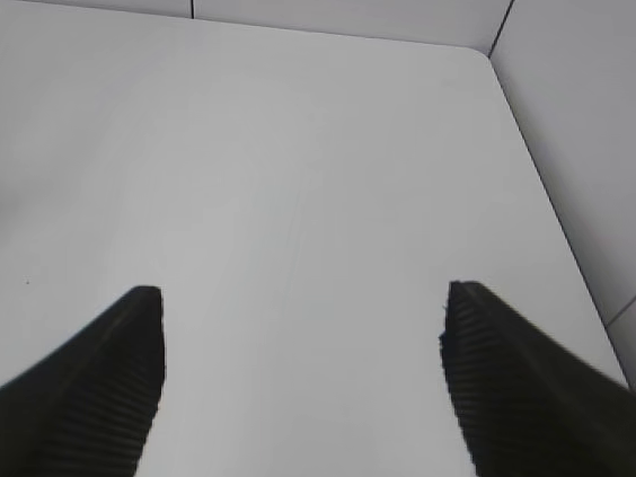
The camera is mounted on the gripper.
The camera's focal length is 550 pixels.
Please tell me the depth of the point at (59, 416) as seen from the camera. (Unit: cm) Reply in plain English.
Its depth is about 7.4 centimeters.
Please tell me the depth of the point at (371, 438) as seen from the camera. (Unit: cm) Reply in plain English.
Its depth is about 38.9 centimeters.
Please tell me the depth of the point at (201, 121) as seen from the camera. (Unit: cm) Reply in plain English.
Its depth is about 56.2 centimeters.
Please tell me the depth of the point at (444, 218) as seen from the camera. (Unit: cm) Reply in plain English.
Its depth is about 52.4 centimeters.
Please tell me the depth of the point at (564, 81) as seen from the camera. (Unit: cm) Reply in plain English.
Its depth is about 58.3 centimeters.
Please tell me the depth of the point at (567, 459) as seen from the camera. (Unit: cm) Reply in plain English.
Its depth is about 7.2 centimeters.
